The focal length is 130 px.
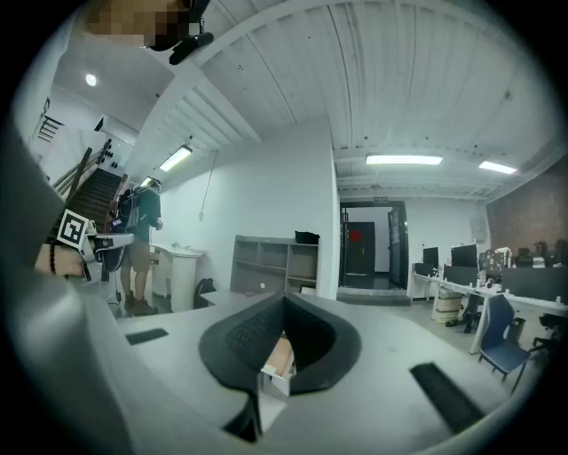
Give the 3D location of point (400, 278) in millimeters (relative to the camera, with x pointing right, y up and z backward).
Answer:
(2988, -1438, -2673)

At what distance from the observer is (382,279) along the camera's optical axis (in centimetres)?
335.9

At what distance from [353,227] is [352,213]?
1.443 ft

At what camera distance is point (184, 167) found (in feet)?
8.812

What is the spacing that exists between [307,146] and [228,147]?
4.786 ft

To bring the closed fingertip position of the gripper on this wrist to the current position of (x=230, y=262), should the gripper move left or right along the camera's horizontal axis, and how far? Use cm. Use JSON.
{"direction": "left", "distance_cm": 64.8}

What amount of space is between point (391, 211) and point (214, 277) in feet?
15.327

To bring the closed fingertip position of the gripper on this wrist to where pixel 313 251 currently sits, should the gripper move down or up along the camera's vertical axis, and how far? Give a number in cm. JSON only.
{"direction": "down", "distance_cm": 19.0}

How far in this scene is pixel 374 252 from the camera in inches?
142.83

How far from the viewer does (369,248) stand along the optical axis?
12.239 ft

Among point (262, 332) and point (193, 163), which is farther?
point (193, 163)

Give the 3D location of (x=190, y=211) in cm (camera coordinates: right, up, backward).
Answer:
(-170.6, 20.2, -209.0)

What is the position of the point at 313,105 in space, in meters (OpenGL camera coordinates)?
(0.337, 1.414, -1.272)

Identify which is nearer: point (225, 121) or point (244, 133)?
point (225, 121)

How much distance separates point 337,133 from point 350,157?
42.8cm

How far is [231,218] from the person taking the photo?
1.618m

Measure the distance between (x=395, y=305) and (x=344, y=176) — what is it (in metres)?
3.167

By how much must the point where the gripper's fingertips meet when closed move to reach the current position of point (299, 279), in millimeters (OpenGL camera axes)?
(119, -398, -911)

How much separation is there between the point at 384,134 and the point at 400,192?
2.007m

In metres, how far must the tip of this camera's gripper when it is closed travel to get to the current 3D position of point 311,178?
1.314

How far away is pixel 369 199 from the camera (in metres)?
3.177

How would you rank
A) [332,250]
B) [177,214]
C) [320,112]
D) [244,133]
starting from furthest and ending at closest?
1. [177,214]
2. [244,133]
3. [320,112]
4. [332,250]

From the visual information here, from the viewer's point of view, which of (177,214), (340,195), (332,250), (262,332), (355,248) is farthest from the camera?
(355,248)

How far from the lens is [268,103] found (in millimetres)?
1295

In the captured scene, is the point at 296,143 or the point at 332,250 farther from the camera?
the point at 296,143

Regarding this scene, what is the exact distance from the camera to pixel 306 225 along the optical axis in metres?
1.213

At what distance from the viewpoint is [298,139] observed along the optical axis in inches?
57.84
